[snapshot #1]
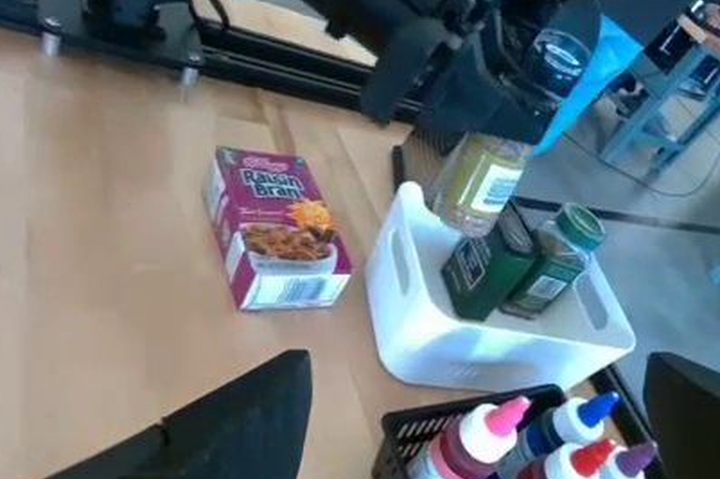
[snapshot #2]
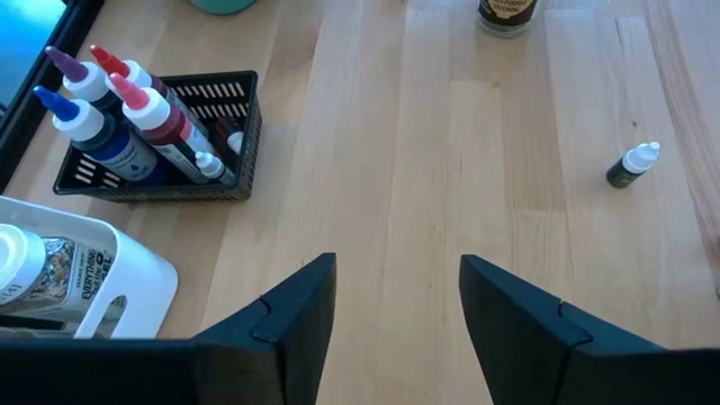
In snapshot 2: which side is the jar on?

left

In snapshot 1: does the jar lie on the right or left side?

right

